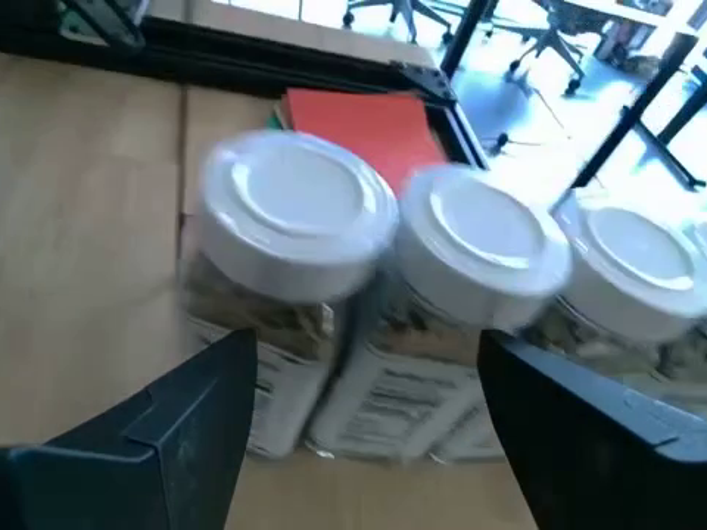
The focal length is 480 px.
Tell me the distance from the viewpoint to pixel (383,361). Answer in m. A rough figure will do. 0.13
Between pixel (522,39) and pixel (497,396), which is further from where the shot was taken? pixel (522,39)
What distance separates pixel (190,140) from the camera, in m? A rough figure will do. 0.35
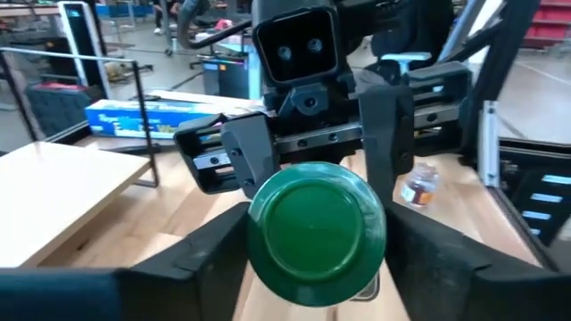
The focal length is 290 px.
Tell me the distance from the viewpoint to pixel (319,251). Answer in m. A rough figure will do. 0.09
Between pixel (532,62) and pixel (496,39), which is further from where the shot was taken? pixel (532,62)
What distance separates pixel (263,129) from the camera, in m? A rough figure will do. 0.16
